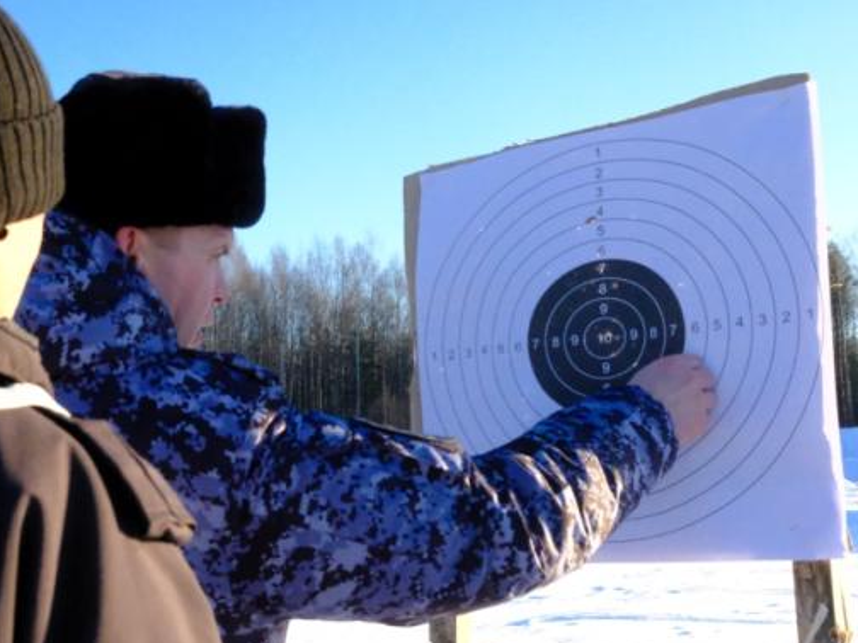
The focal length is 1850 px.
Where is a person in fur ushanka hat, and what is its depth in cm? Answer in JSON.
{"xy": [288, 455], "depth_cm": 188.5}
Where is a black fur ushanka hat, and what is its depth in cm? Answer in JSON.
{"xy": [159, 153], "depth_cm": 210.4}
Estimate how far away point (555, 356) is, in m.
2.886
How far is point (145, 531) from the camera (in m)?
1.362
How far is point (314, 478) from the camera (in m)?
1.883
